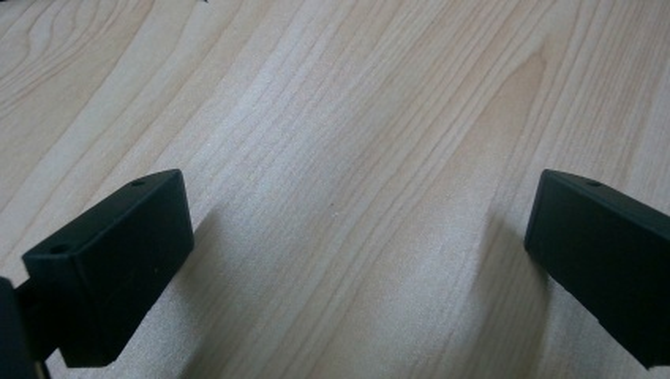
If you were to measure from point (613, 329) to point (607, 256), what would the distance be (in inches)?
0.55

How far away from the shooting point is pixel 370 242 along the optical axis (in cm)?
9.6

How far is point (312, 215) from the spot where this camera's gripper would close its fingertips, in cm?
2.2

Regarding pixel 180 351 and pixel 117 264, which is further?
pixel 180 351

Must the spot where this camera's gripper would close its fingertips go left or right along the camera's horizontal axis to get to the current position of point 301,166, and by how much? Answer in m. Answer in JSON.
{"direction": "left", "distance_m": 0.020}

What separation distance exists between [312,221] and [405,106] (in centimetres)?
4.9

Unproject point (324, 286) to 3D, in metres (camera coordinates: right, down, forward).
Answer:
(-0.003, 0.026, 0.091)

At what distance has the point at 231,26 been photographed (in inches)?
4.98

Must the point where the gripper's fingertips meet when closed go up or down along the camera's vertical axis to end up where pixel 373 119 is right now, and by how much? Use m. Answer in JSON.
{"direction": "up", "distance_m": 0.025}

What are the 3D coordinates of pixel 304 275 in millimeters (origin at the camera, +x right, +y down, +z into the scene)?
(-8, 23, 92)

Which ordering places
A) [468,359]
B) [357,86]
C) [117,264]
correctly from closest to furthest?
[117,264], [468,359], [357,86]

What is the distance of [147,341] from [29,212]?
0.176ft

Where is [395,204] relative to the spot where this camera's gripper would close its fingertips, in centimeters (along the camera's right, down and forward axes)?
(0.8, 0.2, -1.2)

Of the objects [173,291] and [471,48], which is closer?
[173,291]

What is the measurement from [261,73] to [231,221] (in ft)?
0.175

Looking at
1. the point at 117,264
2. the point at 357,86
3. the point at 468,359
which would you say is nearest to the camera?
the point at 117,264

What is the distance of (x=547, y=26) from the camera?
0.128 metres

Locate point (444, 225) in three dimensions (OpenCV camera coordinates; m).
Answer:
(0.031, 0.010, 0.097)

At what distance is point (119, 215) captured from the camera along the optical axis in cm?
6.2

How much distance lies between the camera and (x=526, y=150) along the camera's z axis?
107 millimetres

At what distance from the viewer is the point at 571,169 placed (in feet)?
0.342

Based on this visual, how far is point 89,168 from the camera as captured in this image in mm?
104

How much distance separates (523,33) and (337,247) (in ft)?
0.347

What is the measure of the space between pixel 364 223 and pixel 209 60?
7.9 centimetres

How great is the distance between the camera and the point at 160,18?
0.128 m

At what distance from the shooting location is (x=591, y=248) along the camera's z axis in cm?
6.8

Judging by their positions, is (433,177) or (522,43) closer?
(433,177)
